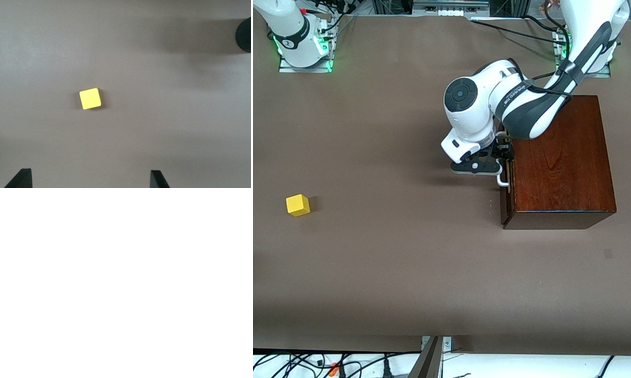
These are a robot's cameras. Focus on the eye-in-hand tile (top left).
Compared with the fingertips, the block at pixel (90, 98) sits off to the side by 29 millimeters to the left.
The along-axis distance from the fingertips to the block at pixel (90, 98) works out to 381 millimeters.
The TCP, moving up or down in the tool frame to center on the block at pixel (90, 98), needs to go 24 millimeters up.
